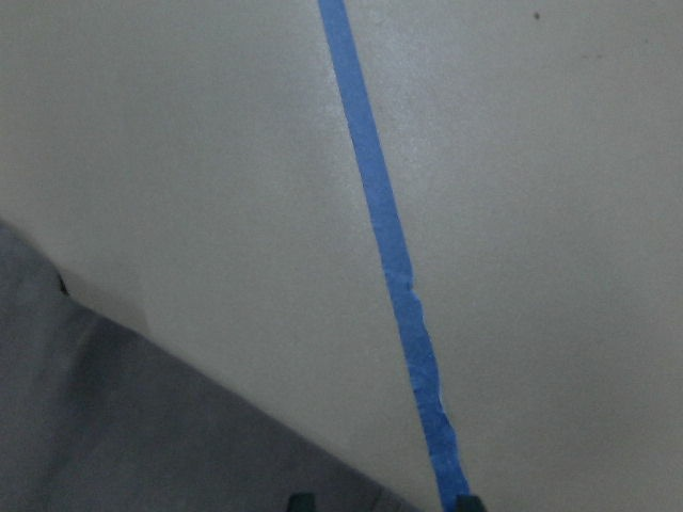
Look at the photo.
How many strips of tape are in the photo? One
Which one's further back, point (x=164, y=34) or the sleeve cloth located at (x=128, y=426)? point (x=164, y=34)
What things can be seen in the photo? Blue tape, dark grey fabric, a pale flat surface, and dark gripper tips
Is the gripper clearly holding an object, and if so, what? No, the gripper isn't clearly holding anything.
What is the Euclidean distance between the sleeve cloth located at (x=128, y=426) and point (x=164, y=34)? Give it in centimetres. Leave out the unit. 15.5
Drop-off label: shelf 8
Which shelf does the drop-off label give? Shelf 8
